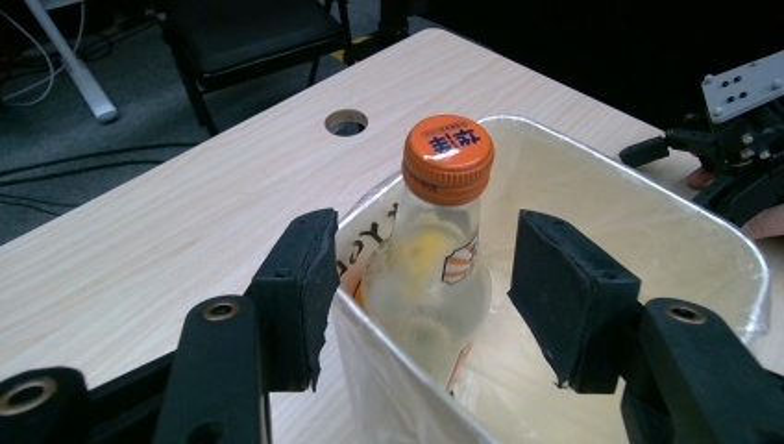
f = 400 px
### Is the orange cap located at (450, 152) narrow enough to fit between the fingers when they open to 6 cm?
A: No B: Yes
B

### relative to the orange-capped bottle located at (426, 282), is the orange cap located at (450, 152) down or up in the photo
A: down B: up
B

